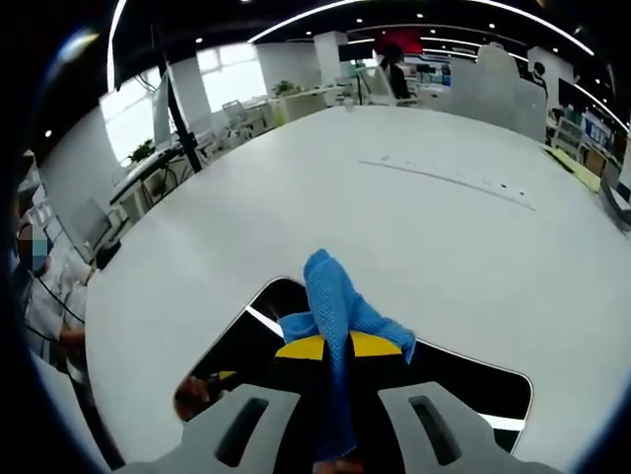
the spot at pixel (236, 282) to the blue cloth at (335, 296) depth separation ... 0.065 m
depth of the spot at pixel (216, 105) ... 3.434 m
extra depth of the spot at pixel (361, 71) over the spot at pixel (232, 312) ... 1.239 m
